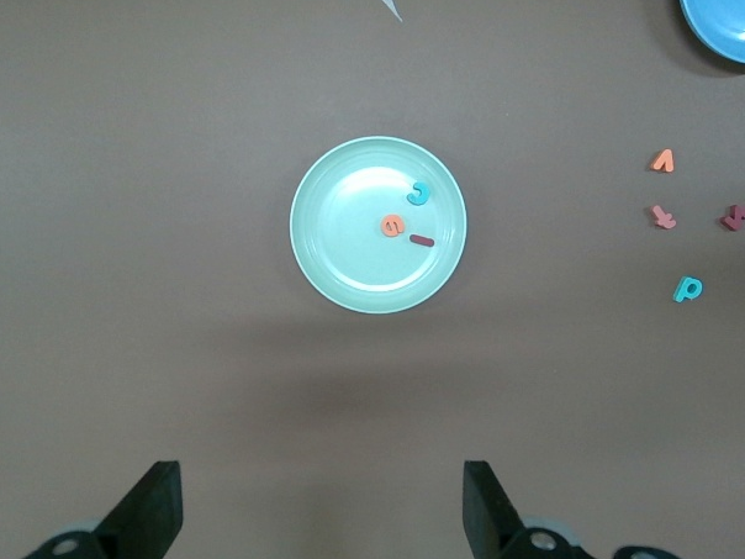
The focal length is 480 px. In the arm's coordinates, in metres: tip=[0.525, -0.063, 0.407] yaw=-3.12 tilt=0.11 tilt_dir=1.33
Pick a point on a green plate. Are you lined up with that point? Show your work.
Green plate: at (370, 272)
Going straight down, the gripper lands at: (355, 275)
Offset right in the image: about 0.018 m
Offset up in the image: about 0.004 m
Image right, in the arm's axes = (cos(yaw), sin(yaw)) = (cos(-3.12), sin(-3.12)) = (-1.000, -0.022)
Image up, in the arm's axes = (-sin(yaw), cos(yaw)) = (0.022, -1.000)
Move = offset right * image right + offset up * image up = 0.018 * (-1.000, -0.022) + 0.004 * (0.022, -1.000) = (-0.018, -0.004) m
Goal = tip + move = (0.525, -0.063) + (-0.018, -0.004) = (0.507, -0.067) m
Distance to move = sqrt((-0.018)^2 + (-0.004)^2) = 0.018 m
Lined up (within 0.02 m)? 0.018 < 0.02, so yes
